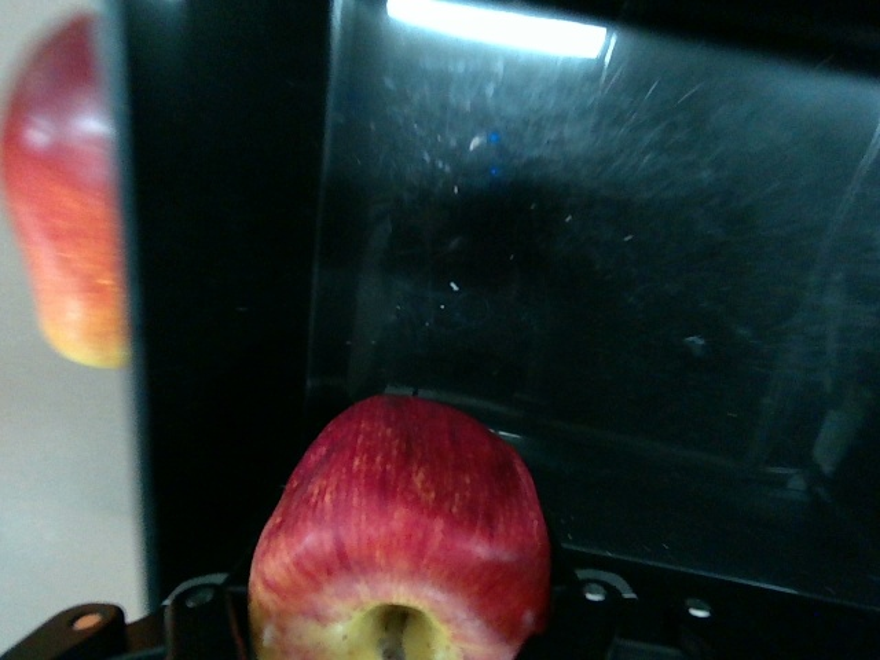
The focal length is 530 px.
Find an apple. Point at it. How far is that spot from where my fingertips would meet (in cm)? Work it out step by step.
Where the fingertips would meet: pixel (410, 537), depth: about 16.4 cm
Apple: pixel (402, 536), depth: about 10.8 cm
Ahead = object depth - fingertip depth = 10.8 - 16.4 = -5.6 cm
Right of the fingertips: about 0.2 cm
Down from the fingertips: about -2.1 cm
Straight-line distance = sqrt(ahead^2 + right^2 + down^2) = sqrt((-5.6)^2 + 0.2^2 + (-2.1)^2) = 6.0 cm
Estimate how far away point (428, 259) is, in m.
0.20
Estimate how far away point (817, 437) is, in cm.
21.0
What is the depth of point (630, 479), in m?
0.23
